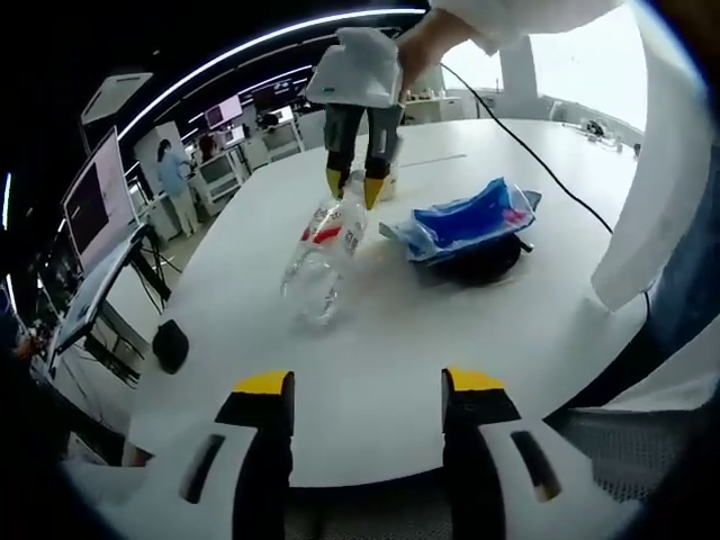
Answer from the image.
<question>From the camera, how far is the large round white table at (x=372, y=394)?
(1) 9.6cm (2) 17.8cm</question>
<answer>(2)</answer>
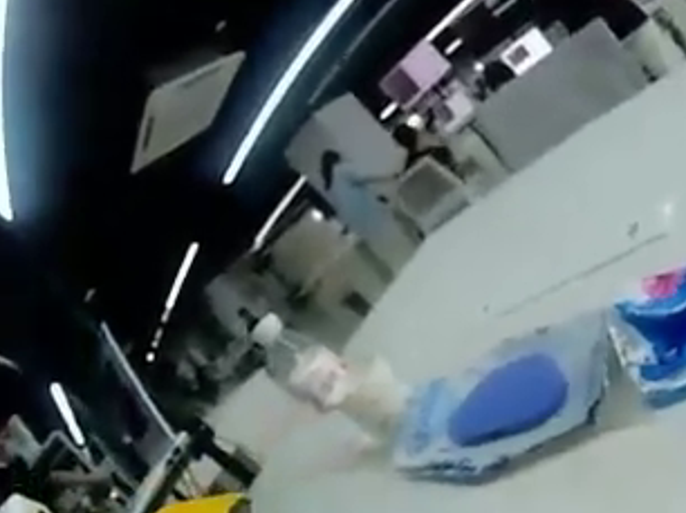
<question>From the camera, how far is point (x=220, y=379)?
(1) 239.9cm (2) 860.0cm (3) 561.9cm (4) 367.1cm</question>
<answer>(3)</answer>
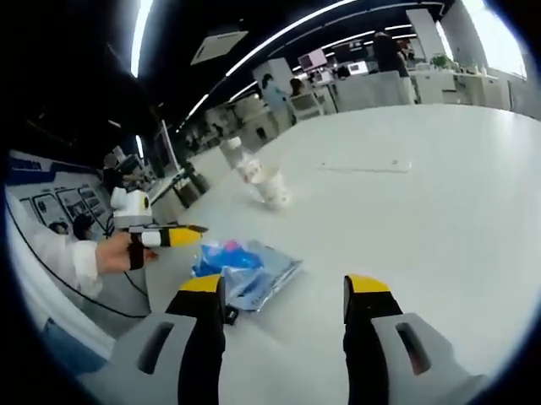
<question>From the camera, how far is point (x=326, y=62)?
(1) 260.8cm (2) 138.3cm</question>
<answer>(1)</answer>
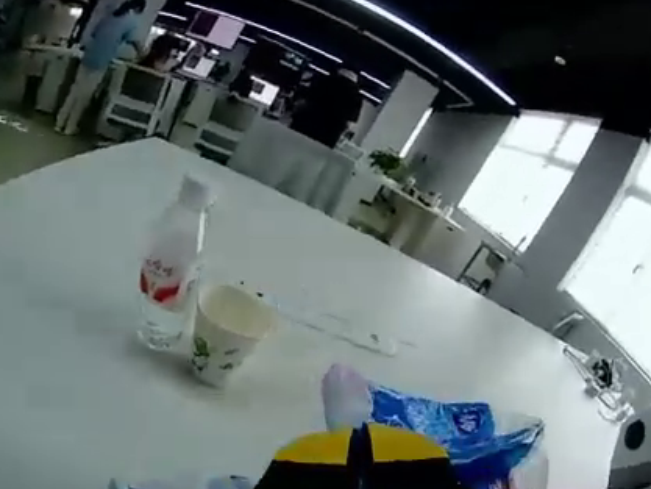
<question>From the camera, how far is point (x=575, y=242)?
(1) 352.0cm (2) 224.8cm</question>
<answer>(2)</answer>
